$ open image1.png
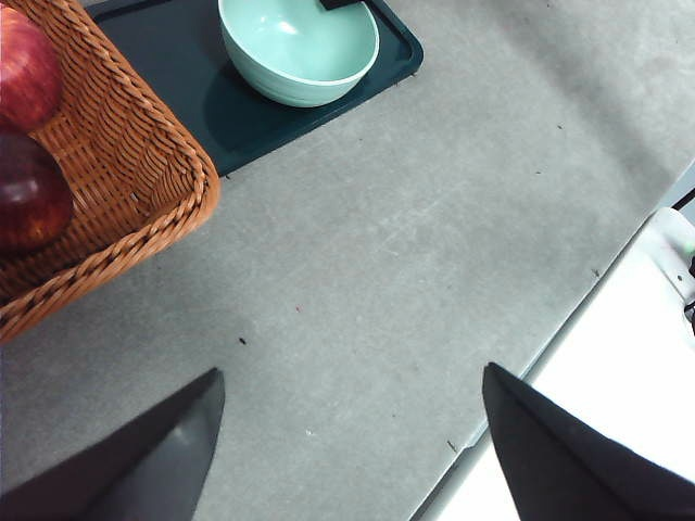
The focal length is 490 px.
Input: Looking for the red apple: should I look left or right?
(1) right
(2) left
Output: (2) left
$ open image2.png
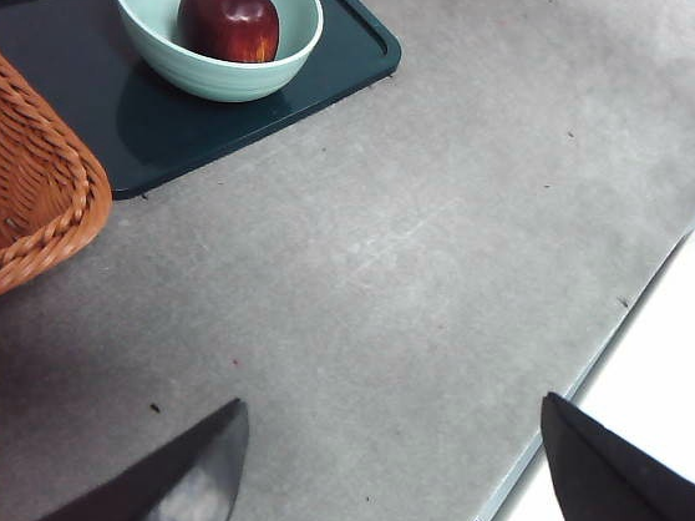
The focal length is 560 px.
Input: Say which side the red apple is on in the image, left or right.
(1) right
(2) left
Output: (2) left
